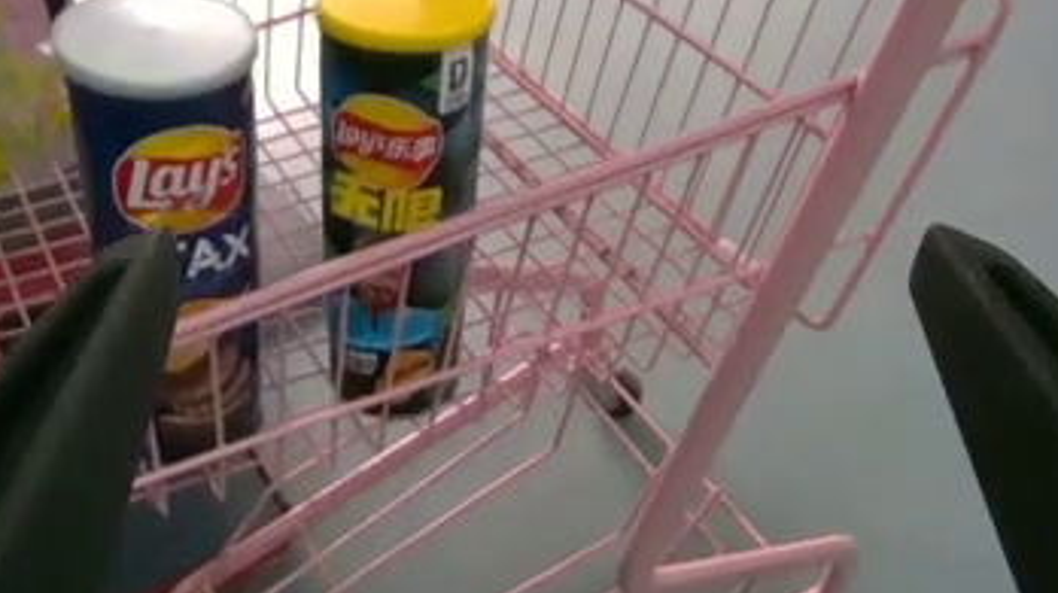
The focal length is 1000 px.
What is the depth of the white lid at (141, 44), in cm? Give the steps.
Real size ≈ 6.3 cm
Edge pixels: (53, 44), (256, 44)
Size in the image = 256 − 53 = 203 px
Depth = focal length × real size ÷ size in the image = 1000 × 6.3 ÷ 203 = 31.0 cm
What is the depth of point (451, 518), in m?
1.089
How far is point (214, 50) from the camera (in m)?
0.325
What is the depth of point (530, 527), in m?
1.108
